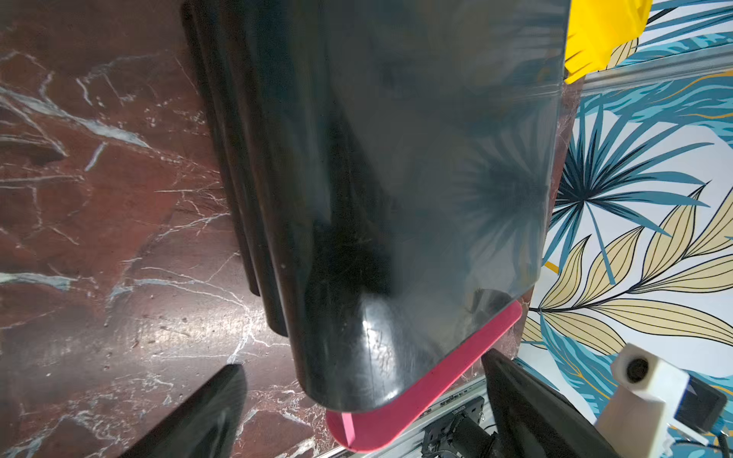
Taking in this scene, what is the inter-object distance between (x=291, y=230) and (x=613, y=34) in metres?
0.34

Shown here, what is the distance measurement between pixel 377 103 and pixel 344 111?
0.55 inches

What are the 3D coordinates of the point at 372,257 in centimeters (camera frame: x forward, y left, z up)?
(9.7, -0.3, -1.0)

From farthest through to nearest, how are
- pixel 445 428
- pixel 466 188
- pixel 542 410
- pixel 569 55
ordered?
pixel 445 428 → pixel 569 55 → pixel 466 188 → pixel 542 410

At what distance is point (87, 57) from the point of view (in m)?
0.17

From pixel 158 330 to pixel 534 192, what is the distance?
0.30 meters

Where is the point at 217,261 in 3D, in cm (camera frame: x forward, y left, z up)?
(23.2, 13.3, -2.8)

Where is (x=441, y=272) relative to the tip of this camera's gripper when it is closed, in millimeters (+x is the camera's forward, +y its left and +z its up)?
(26, -36, 31)

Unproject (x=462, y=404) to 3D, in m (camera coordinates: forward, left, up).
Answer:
(0.558, -0.213, -0.360)

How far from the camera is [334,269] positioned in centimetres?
9.4

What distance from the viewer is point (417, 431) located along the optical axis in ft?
1.56

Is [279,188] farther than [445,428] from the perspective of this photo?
No

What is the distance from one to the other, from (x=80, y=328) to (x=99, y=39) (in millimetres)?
189

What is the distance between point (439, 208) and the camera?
0.376 feet

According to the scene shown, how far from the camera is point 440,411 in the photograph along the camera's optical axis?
0.52 meters

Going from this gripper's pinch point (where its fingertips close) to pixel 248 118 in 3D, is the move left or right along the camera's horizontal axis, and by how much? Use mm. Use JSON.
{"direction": "left", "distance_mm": 42}

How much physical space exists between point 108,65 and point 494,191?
25.9 centimetres

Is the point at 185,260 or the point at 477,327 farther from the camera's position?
the point at 185,260

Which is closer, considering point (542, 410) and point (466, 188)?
point (542, 410)

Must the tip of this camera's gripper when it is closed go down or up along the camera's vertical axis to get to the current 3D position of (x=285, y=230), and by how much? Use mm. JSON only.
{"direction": "up", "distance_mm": 50}

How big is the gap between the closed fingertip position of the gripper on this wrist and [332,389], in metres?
0.02

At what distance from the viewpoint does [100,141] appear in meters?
0.18

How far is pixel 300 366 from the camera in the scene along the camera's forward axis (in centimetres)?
11.6

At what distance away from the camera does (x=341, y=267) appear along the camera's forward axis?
3.69 inches

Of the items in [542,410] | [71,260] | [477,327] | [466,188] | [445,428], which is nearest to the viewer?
[542,410]

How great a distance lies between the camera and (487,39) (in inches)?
4.68
